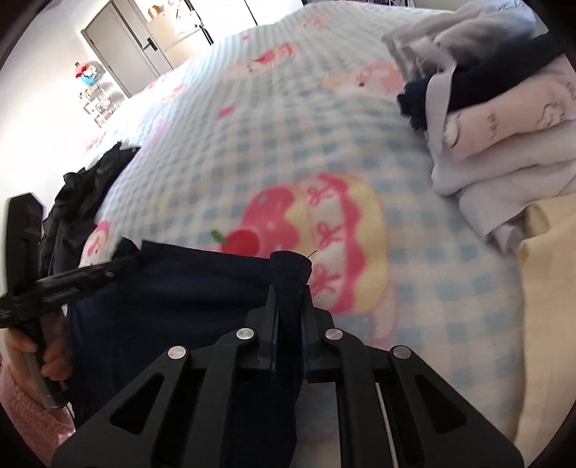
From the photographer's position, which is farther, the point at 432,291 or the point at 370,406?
the point at 432,291

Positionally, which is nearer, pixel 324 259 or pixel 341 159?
pixel 324 259

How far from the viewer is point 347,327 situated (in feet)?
0.383

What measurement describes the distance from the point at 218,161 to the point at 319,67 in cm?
28.1

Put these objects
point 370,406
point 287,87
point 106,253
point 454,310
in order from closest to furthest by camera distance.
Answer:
point 370,406 < point 454,310 < point 106,253 < point 287,87

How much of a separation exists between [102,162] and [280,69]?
0.552 metres

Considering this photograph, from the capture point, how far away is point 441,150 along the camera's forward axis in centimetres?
12.0

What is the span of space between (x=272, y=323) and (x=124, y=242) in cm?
21.5

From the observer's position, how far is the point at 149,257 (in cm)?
18.7

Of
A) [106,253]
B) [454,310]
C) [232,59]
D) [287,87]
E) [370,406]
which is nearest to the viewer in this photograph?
[370,406]

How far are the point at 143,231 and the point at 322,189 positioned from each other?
22.4 centimetres

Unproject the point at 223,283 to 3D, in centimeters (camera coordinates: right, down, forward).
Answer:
(-4.3, 3.4, 14.4)

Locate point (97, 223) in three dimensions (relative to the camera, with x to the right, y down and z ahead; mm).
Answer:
(-378, -22, 322)

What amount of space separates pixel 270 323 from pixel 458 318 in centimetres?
11.1

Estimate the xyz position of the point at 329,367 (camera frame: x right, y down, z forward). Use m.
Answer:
(0.014, 0.044, 0.063)

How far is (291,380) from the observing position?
0.320ft

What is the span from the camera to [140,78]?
5.790 ft

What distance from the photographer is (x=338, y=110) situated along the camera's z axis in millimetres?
228

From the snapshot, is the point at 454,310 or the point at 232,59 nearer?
the point at 454,310

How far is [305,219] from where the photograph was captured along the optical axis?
0.171 meters

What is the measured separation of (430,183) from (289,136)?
0.505 feet

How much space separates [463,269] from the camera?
0.111 meters

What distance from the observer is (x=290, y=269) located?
11.6cm
